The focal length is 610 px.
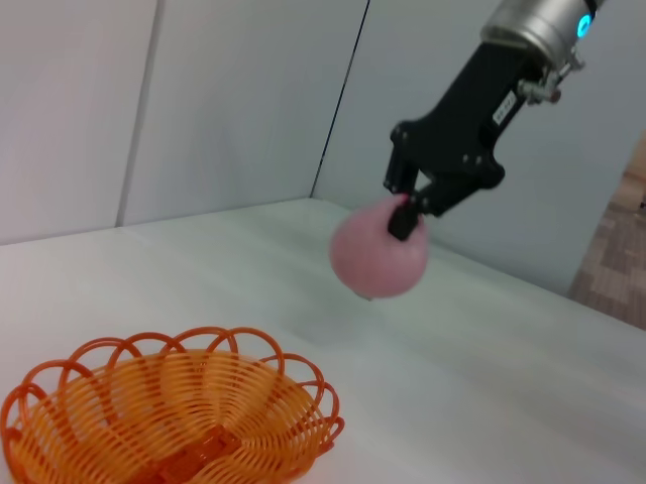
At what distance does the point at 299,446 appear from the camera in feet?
1.040

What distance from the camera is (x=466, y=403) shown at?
0.449m

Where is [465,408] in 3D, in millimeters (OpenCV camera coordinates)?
(107, 117, 442)

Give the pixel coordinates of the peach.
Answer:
(378, 256)

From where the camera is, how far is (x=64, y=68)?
1.517 feet

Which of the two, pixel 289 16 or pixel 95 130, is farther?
pixel 289 16

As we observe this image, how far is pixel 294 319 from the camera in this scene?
0.501m

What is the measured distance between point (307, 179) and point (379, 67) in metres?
0.182

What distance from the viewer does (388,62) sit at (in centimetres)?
83.1

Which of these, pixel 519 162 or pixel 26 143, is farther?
pixel 519 162

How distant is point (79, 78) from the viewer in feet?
1.566

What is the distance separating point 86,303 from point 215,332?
5.15 inches

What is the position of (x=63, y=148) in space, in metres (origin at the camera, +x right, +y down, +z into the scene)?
(-0.200, -0.076, 0.491)

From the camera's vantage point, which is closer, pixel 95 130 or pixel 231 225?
pixel 95 130

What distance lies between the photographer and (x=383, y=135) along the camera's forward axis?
0.853 meters

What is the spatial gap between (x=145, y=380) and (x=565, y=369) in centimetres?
39.8

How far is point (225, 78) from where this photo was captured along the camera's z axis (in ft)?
2.051

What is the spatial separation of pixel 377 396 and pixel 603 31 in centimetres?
55.8
